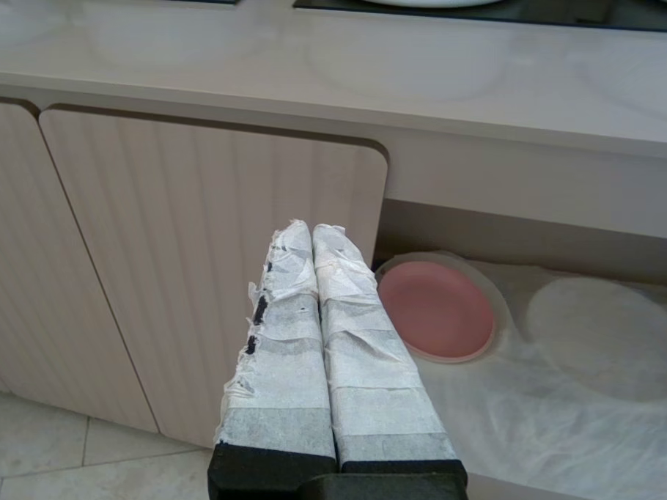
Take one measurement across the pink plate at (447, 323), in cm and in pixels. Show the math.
Physical size ~ 20.0 cm
Edges: (412, 262), (468, 360)
Size in pixels = sqrt((468 - 412)**2 + (360 - 262)**2) = 113 px
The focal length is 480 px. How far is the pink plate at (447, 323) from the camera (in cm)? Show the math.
Depth = focal length * physical size / size in pixels = 480 * 20.0 / 113 = 85.0 cm
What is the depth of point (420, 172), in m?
0.48
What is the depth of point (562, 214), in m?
0.48
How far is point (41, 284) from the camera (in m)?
0.79
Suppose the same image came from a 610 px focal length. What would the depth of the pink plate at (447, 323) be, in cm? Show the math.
Depth = focal length * physical size / size in pixels = 610 * 20.0 / 113 = 108.0 cm
